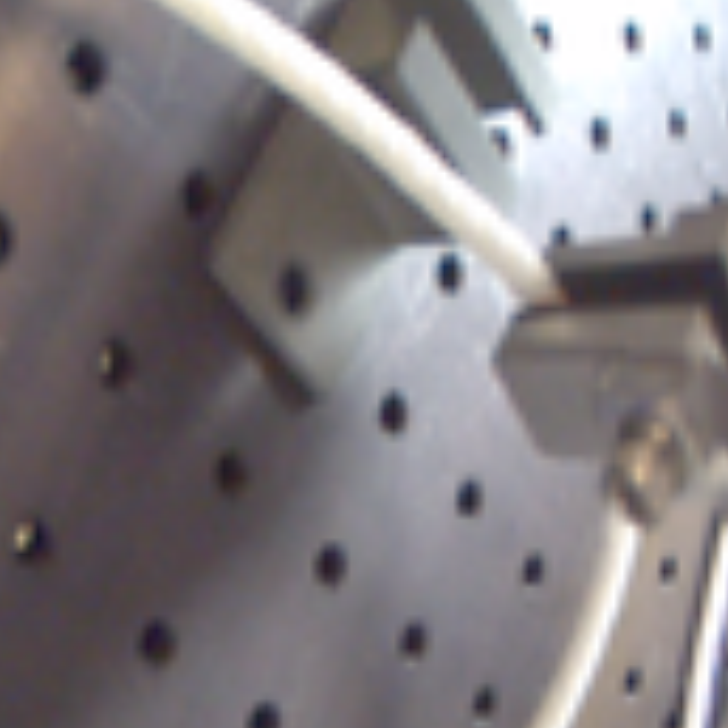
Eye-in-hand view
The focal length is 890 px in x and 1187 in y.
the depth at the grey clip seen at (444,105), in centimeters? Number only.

14.0

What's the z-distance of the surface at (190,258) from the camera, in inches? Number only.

5.6

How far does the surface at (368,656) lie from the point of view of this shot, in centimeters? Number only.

16.7

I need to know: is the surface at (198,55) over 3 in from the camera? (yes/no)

Yes.

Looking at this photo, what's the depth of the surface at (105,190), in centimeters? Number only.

13.3

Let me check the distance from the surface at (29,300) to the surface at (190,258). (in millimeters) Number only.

28

